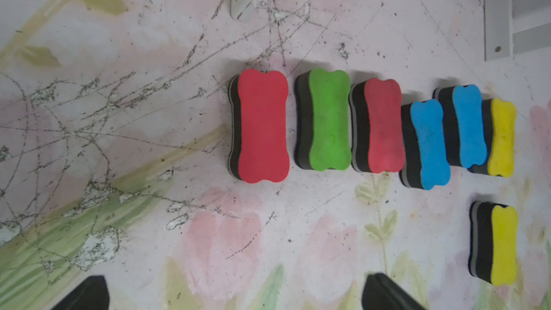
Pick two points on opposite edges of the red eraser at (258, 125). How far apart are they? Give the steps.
Actual size ≈ 3.6 cm
Endpoints: (233, 125), (285, 125)
Apparent size = 285 - 233 = 52 px
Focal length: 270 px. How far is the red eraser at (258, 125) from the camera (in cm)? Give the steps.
Depth = focal length * actual size / apparent size = 270 * 3.6 / 52 = 18.7 cm
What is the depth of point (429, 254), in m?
0.257
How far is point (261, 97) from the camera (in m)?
0.183
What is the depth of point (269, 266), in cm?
20.3
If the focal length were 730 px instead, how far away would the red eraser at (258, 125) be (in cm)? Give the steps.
Depth = focal length * actual size / apparent size = 730 * 3.6 / 52 = 50.5 cm
